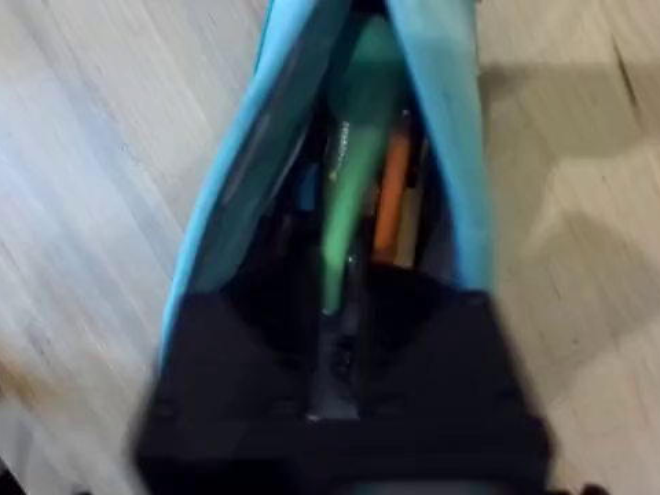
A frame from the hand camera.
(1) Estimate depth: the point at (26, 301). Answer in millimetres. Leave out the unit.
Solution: 315
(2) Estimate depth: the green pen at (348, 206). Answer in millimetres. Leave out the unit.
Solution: 203
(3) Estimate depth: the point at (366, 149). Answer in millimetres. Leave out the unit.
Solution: 211
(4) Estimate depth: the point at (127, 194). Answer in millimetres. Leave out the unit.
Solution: 280
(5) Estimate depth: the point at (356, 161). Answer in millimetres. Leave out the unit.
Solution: 209
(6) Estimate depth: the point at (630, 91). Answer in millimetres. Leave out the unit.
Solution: 218
